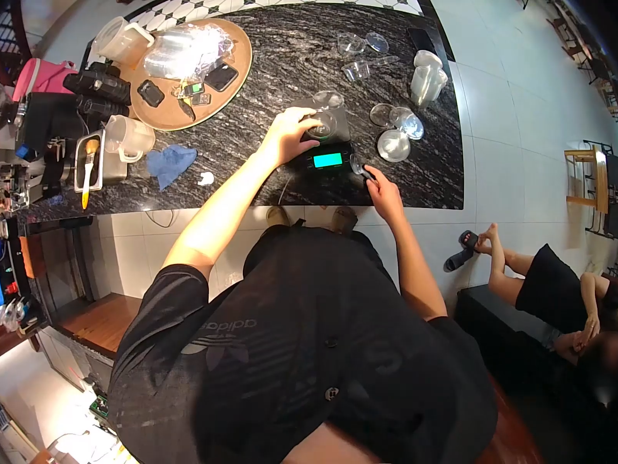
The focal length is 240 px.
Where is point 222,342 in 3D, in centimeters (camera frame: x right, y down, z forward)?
(-7.5, 9.8, 18.4)

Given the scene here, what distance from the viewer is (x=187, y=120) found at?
1.755 ft

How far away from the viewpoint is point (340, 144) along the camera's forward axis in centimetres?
54.5

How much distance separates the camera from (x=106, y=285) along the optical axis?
1.659m

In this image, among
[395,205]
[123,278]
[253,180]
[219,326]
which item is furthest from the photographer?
[123,278]

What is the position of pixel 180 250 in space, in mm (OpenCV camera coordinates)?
(-182, 26, 301)

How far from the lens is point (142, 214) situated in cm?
149.3

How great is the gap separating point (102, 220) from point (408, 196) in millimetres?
2277

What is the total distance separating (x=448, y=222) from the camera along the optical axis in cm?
148.1

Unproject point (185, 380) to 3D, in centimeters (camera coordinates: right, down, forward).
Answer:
(-9.7, 11.9, 14.2)

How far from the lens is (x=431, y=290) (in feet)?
1.299

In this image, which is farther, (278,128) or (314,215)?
(314,215)

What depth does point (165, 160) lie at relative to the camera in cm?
53.0

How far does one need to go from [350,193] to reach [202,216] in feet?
1.226

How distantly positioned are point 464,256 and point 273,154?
1590 millimetres

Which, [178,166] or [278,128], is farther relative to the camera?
[178,166]

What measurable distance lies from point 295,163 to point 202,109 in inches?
11.97

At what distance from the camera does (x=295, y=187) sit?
0.587 metres

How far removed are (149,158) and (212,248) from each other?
46.8 centimetres

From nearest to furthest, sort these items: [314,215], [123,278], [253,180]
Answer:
[253,180]
[314,215]
[123,278]

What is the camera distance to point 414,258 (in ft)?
1.430

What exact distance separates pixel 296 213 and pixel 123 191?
3.282ft

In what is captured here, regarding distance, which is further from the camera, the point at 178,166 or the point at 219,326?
the point at 178,166
